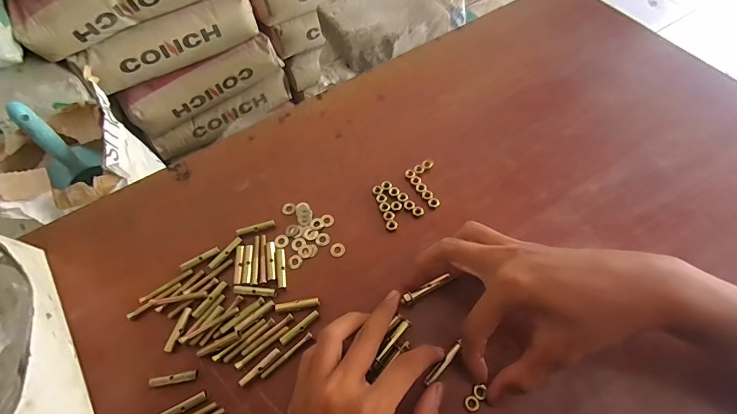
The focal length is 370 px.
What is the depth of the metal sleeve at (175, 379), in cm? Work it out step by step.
Opposite edges: (148, 384), (198, 374)
Actual size ≈ 4.0 cm
Size in the image = √((198 - 148)² + (384 - 374)²) = 51 px
Depth = focal length · actual size / size in the image = 370 · 4.0 / 51 = 29.0 cm
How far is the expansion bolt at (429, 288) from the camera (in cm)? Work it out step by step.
Opposite edges: (400, 303), (451, 275)
Actual size ≈ 4.9 cm
Size in the image = √((451 - 400)² + (303 - 275)²) = 58 px
Depth = focal length · actual size / size in the image = 370 · 4.9 / 58 = 31.3 cm
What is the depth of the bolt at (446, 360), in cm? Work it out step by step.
Opposite edges: (462, 342), (426, 385)
Actual size ≈ 4.2 cm
Size in the image = √((462 - 426)² + (385 - 342)²) = 56 px
Depth = focal length · actual size / size in the image = 370 · 4.2 / 56 = 27.8 cm
